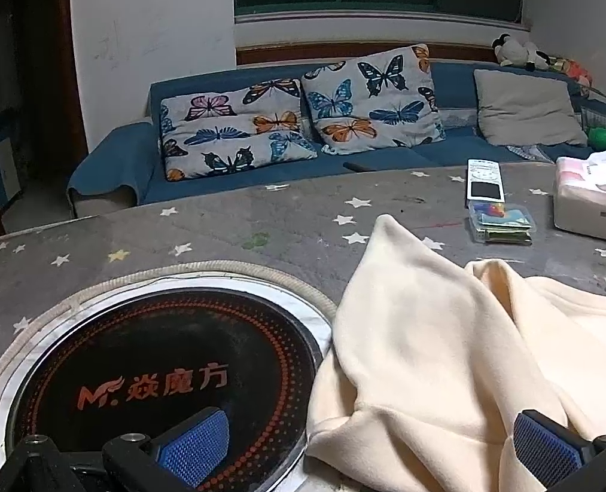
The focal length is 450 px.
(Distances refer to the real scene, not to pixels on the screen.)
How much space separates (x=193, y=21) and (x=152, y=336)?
6.366ft

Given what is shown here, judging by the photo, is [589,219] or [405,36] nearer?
[589,219]

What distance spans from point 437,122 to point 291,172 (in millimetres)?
824

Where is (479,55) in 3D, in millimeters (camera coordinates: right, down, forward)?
(984, -1157, 2313)

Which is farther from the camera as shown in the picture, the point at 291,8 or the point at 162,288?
the point at 291,8

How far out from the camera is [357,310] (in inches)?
11.58

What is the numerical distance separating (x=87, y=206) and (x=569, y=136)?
7.081 ft

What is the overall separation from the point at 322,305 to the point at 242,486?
6.43 inches

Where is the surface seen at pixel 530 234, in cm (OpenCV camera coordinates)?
(23.7, -1.8, 42.5)

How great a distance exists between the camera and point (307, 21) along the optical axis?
233.2cm

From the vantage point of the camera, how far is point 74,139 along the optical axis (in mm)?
1972

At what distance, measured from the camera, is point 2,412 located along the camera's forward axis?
0.856 ft

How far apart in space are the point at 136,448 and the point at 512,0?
3.528 meters

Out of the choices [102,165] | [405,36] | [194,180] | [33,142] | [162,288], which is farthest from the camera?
[33,142]

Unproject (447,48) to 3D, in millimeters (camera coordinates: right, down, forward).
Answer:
(782, -1167, 2295)

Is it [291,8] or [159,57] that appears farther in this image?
[291,8]

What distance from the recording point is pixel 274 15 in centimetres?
230.2

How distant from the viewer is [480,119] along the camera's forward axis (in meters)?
2.058

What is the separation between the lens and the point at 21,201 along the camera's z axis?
2866mm

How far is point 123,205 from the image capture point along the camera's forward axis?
1.307 metres

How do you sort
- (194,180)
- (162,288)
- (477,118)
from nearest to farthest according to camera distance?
(162,288) → (194,180) → (477,118)

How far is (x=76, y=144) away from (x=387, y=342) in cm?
217.7

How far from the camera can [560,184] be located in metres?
0.418
